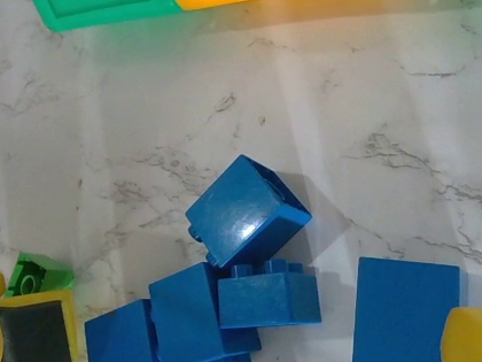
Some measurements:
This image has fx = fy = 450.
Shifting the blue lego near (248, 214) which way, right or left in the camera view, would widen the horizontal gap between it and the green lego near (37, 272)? right
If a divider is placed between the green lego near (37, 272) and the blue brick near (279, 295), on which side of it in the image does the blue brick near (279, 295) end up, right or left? right
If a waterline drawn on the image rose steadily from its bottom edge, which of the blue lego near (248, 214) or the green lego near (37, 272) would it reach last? the blue lego
